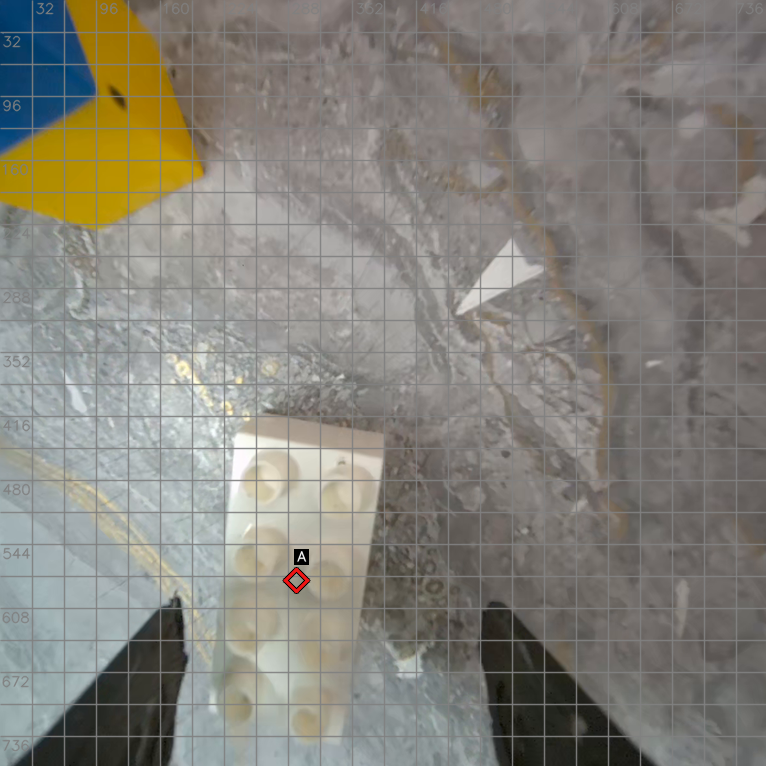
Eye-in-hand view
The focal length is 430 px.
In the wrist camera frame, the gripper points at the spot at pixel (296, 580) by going up.
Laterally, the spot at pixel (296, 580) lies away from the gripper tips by 1 centimetre to the left.
